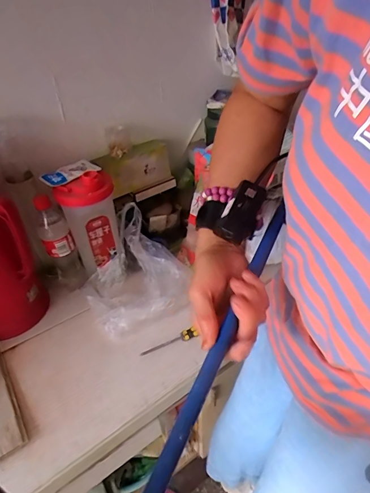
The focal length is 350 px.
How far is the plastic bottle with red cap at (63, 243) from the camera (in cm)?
77.8
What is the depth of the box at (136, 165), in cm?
86.4
